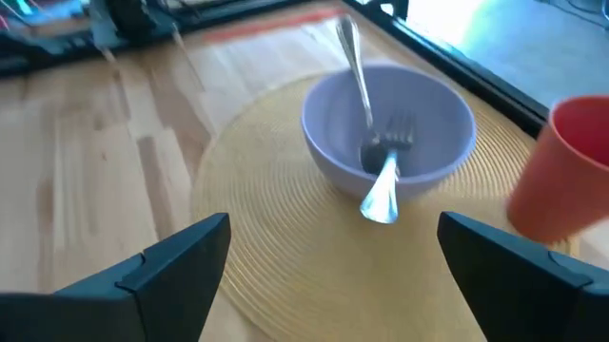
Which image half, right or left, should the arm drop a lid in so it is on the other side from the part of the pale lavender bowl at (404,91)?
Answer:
left
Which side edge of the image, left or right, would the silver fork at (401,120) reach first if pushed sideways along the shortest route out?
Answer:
right
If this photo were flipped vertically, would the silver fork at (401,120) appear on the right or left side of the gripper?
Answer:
right
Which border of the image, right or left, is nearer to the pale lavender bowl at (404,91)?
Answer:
right
